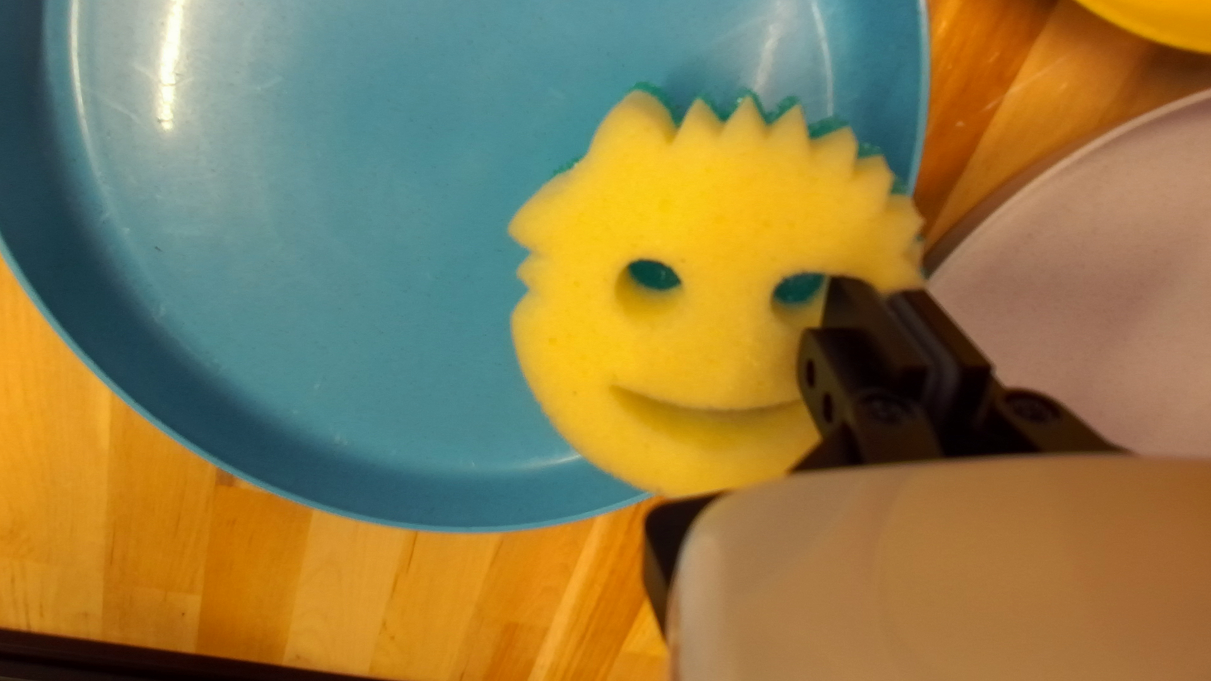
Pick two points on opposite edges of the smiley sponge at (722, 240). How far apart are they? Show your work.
Actual size ≈ 9.4 cm
Edges: (583, 455), (804, 116)
Size in the image = √((804 − 583)² + (455 − 116)²) = 405 px
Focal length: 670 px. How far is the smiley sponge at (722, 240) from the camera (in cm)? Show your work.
Distance = focal length × actual size / size in the image = 670 × 9.4 / 405 = 15.6 cm
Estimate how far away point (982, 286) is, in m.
0.233
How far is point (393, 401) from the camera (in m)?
0.230
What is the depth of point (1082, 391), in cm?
25.8
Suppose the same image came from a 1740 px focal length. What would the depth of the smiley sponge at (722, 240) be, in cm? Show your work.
Distance = focal length × actual size / size in the image = 1740 × 9.4 / 405 = 40.4 cm
